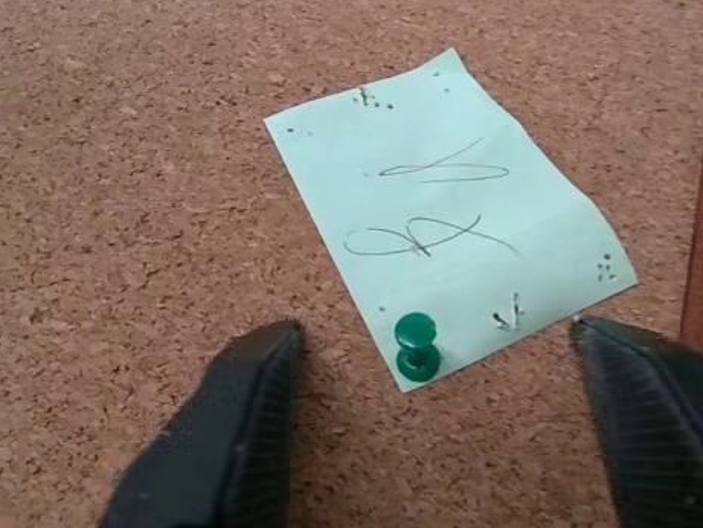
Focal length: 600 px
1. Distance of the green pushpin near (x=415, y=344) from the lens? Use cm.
9.7 cm
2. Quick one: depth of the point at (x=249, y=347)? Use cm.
9.4 cm
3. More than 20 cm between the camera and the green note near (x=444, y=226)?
no
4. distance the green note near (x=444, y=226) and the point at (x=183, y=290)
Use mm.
53 mm
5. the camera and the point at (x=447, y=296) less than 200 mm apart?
yes
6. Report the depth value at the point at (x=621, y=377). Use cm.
8.7 cm
